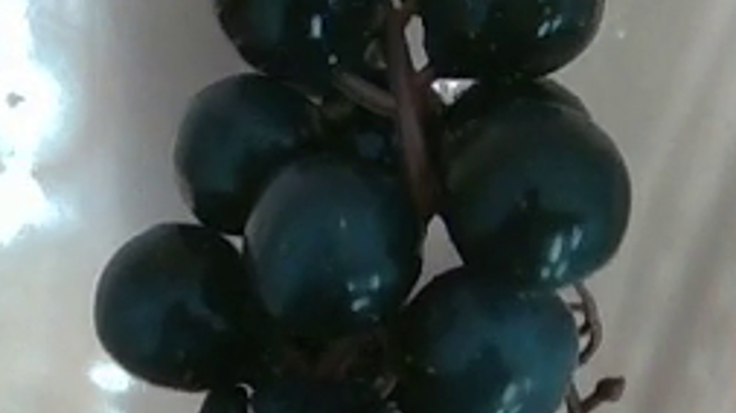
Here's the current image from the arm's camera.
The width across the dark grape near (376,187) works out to 0.017 metres.
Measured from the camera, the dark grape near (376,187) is 0.118 metres away.
